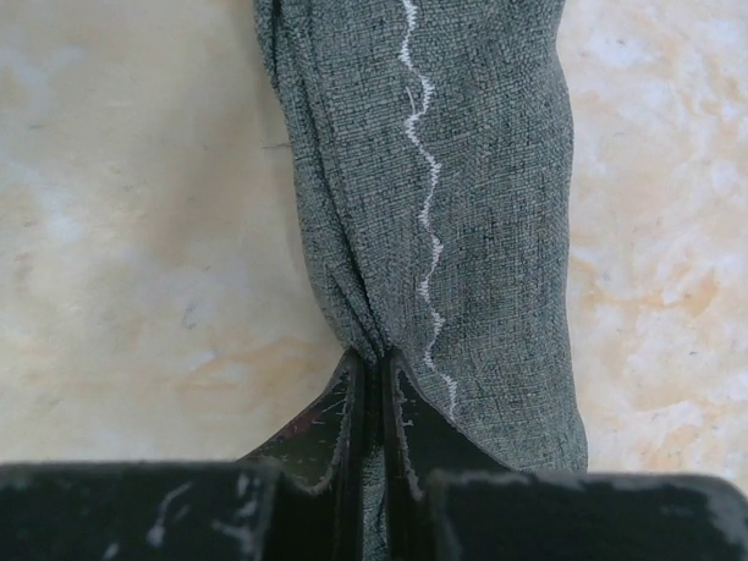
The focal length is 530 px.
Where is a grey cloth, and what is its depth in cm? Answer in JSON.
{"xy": [418, 78], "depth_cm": 12.9}
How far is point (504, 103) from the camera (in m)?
0.133
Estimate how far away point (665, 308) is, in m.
0.198
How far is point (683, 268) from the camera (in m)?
0.197
